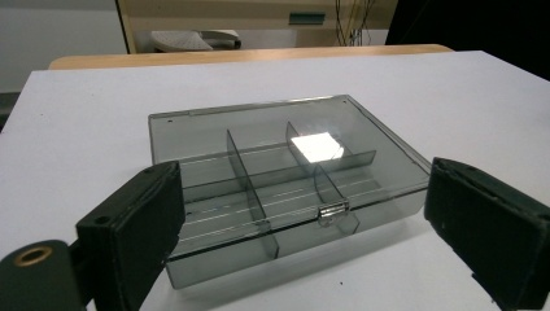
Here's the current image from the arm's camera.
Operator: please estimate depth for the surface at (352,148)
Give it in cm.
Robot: Roughly 27.8 cm from the viewpoint.
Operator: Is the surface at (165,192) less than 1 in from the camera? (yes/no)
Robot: no
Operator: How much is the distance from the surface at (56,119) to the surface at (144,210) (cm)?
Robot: Just about 27.7 cm.
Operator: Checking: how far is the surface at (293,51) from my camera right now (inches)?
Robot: Approximately 21.2 in.
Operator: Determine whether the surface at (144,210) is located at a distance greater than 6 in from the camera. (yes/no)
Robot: no
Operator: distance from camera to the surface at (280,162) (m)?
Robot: Maybe 0.259 m.
